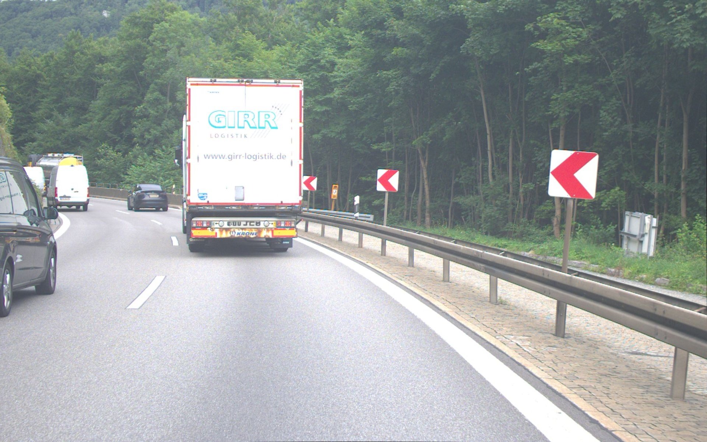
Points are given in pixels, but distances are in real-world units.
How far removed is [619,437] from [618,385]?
8.36 ft

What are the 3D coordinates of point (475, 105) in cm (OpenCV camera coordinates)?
(568, -499, 5739)

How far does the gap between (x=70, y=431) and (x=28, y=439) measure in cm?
28

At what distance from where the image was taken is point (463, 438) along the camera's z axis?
313 inches

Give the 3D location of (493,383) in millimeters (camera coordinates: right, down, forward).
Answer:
(1152, 1343, 10191)

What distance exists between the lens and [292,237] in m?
27.3

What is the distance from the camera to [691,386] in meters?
10.8

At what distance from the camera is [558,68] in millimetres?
51123

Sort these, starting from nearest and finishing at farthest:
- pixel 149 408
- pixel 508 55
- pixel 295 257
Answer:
1. pixel 149 408
2. pixel 295 257
3. pixel 508 55

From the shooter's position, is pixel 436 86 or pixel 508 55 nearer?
pixel 508 55

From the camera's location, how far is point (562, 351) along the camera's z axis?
41.4 feet

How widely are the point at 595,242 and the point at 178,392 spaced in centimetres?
3106

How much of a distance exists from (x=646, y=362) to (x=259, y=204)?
1528cm

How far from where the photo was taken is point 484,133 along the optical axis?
198 ft

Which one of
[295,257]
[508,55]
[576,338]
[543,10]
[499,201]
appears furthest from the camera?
[499,201]

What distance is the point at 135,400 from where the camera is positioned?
930 centimetres

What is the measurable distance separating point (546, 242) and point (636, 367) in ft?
118

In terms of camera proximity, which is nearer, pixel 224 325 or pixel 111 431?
pixel 111 431

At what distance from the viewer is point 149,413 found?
882 centimetres

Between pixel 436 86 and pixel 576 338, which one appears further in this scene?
pixel 436 86

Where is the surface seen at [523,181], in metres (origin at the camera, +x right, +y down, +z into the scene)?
(7.46, -1.49, 54.47)

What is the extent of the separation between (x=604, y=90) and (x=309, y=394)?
115 feet

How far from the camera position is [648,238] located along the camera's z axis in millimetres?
35744
